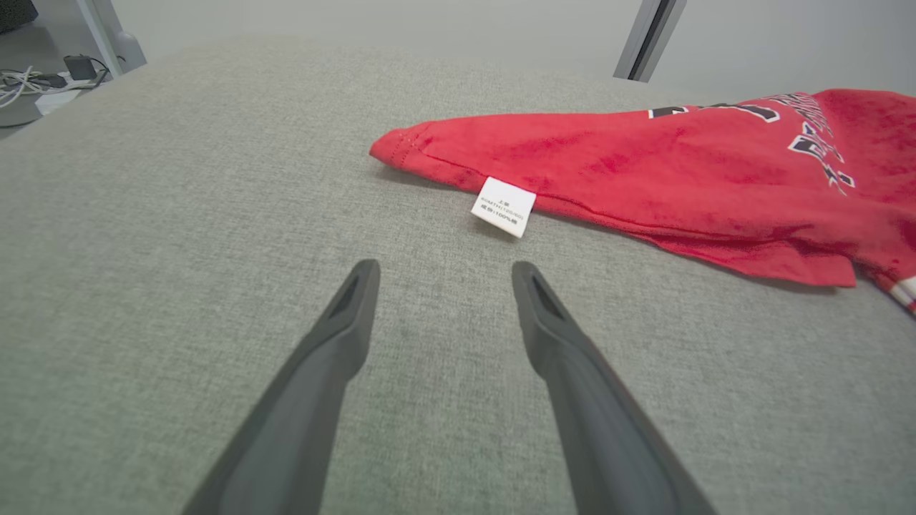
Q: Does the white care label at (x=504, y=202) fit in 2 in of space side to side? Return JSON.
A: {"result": true}
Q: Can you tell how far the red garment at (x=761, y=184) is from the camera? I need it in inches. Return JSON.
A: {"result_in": 7.3}
